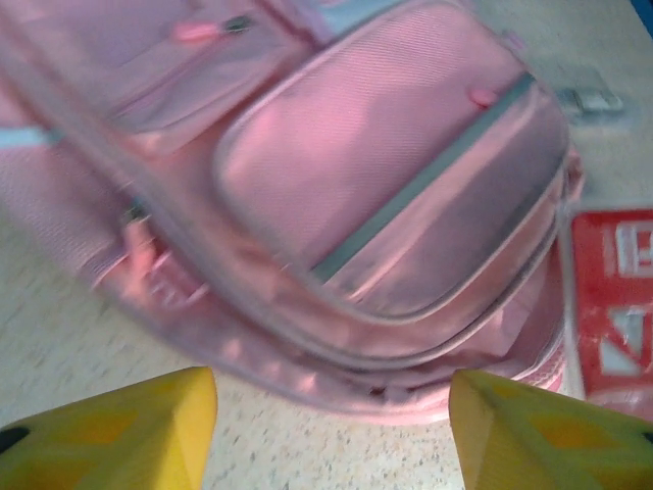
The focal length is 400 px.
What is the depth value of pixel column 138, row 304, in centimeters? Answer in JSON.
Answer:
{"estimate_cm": 20.8}
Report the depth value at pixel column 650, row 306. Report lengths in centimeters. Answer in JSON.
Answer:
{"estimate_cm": 13.6}
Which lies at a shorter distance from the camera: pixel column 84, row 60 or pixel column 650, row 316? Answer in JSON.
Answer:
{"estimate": "pixel column 650, row 316"}
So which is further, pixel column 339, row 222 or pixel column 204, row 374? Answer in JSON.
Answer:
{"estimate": "pixel column 339, row 222"}
